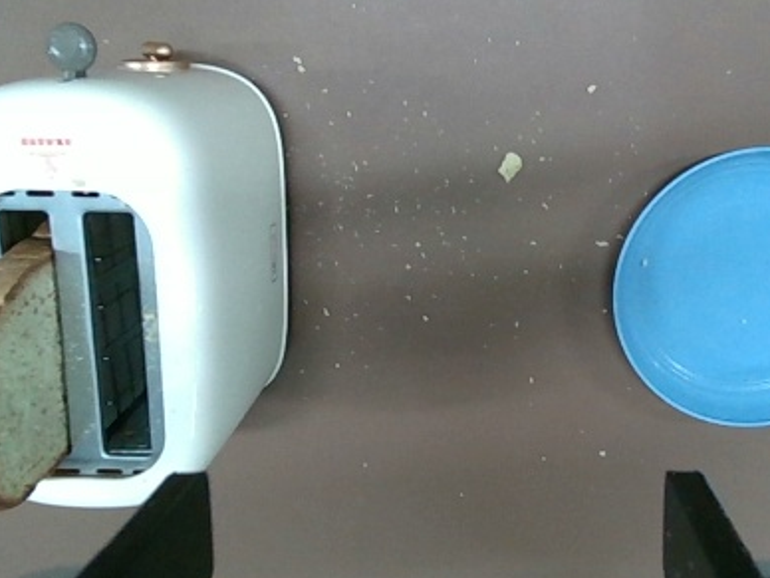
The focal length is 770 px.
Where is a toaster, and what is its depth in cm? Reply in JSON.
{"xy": [149, 163], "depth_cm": 36.3}
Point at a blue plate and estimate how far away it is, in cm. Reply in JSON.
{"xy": [763, 269], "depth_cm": 53.6}
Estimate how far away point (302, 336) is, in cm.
54.9
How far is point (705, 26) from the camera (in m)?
0.507
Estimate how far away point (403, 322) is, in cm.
54.7
